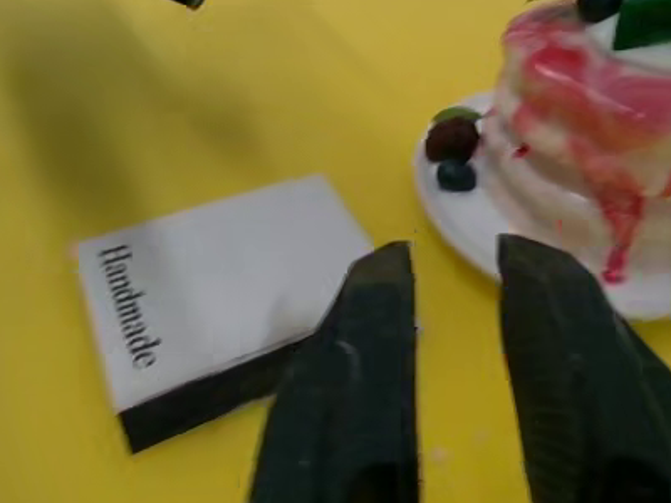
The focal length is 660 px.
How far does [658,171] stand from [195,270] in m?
0.141

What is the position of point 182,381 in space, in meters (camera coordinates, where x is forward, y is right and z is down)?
(0.183, -0.041, 0.034)

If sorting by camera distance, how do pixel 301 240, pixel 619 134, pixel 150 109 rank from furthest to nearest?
1. pixel 150 109
2. pixel 301 240
3. pixel 619 134

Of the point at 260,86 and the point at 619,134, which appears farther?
the point at 260,86

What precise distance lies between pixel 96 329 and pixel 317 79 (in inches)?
5.99

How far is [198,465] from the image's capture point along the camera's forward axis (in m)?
0.171

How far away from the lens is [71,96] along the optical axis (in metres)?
0.287

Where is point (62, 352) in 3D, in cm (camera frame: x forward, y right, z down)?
(19.6, -7.7, 2.8)

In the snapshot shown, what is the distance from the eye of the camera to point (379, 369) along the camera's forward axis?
0.229ft

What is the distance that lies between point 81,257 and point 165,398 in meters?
0.064

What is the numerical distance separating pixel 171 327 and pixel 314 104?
0.414ft

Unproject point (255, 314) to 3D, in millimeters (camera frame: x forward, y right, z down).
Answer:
(197, -23, 18)

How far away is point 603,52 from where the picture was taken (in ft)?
0.575

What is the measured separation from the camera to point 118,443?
176 mm

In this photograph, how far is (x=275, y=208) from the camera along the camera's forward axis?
0.230m

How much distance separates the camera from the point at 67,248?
8.80 inches

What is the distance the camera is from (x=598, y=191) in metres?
0.187

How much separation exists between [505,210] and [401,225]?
0.038 meters

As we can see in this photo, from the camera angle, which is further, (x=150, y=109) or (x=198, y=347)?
(x=150, y=109)

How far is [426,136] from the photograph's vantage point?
238mm

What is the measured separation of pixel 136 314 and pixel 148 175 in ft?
0.230

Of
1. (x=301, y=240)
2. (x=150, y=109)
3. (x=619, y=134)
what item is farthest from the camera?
(x=150, y=109)
